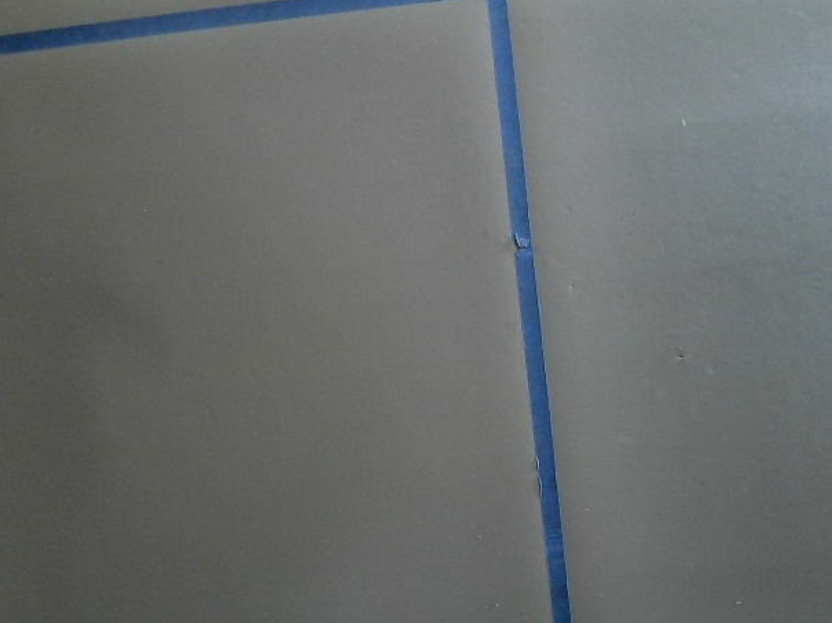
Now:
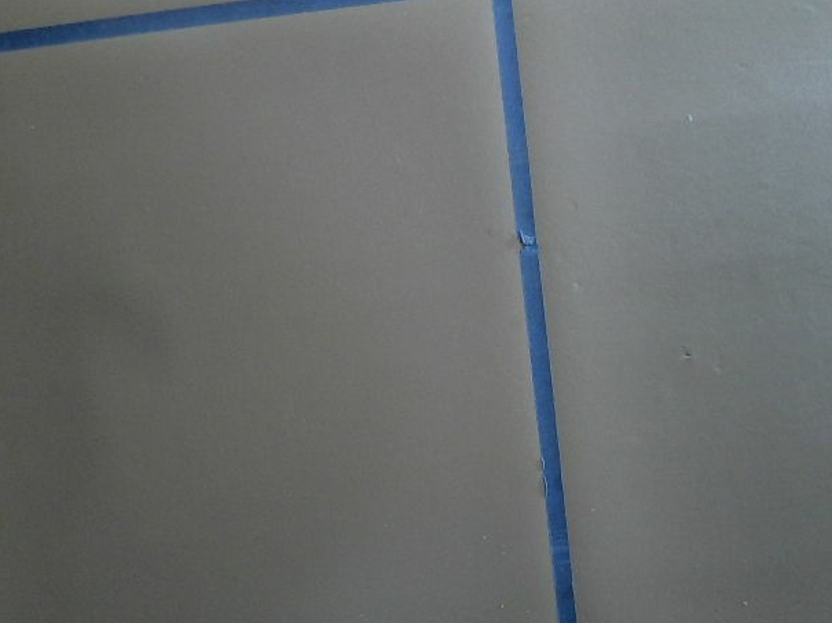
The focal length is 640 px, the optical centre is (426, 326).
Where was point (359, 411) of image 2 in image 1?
[356, 412]
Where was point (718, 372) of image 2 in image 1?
[711, 373]
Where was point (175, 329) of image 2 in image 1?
[173, 330]
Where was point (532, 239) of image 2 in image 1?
[527, 242]
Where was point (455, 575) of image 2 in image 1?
[451, 575]
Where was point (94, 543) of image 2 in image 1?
[91, 543]
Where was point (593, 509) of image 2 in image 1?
[587, 509]
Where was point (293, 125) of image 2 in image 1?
[291, 128]
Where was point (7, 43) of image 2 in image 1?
[7, 46]
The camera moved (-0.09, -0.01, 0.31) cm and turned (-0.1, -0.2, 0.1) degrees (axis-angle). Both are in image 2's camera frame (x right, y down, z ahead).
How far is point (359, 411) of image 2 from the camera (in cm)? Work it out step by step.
Same point in image 1: (356, 412)
Lens distortion: small
Corrected for the turn = (356, 412) rotated by (0.1, 0.2, -0.1) degrees = (358, 411)
Parallax in x = 358 − 359 = -1 px, too small to triangulate
Estimated depth ≈ 34.3 cm
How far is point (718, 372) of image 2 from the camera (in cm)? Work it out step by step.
Same point in image 1: (711, 373)
Lens distortion: small
Corrected for the turn = (711, 373) rotated by (0.1, 0.2, -0.1) degrees = (714, 371)
Parallax in x = 714 − 718 = -4 px, too small to triangulate
Estimated depth ≈ 34.0 cm
